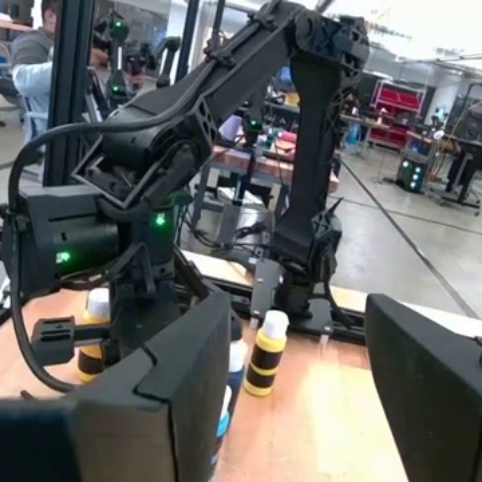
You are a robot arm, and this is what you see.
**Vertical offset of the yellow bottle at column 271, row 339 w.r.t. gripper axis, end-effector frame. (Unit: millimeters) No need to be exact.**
217 millimeters down

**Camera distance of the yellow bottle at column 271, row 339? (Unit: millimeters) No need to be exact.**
about 478 millimeters

